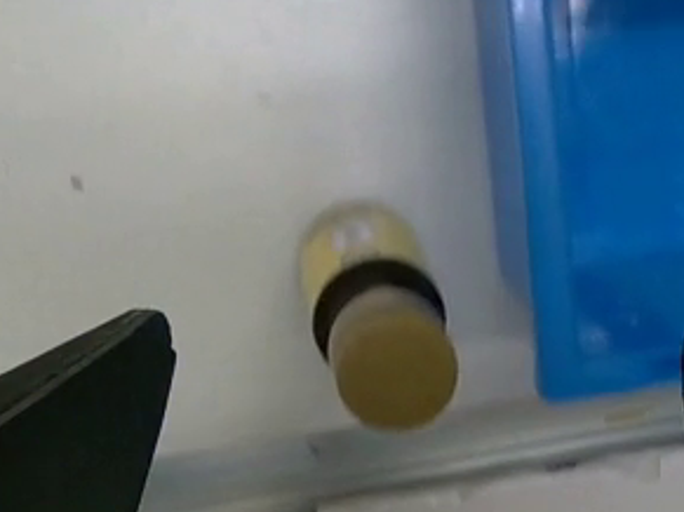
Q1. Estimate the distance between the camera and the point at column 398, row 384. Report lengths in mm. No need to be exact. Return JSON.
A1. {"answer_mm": 210}

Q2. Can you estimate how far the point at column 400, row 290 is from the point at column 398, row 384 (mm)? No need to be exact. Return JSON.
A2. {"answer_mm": 30}

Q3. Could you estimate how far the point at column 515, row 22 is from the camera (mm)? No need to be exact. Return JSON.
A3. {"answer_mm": 237}

